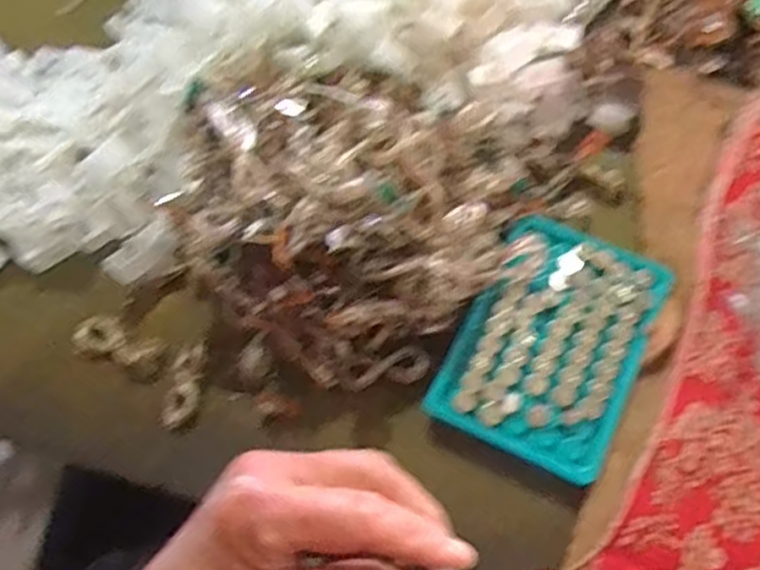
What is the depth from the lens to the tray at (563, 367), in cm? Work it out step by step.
Opposite edges: (605, 240), (506, 453)
Real size across the view: about 12.9 cm
Size in pixels = sqrt((605 - 506)^2 + (453 - 240)^2) = 235 px
Focal length: about 670 px
Depth = focal length * real size / size in pixels = 670 * 12.9 / 235 = 36.8 cm
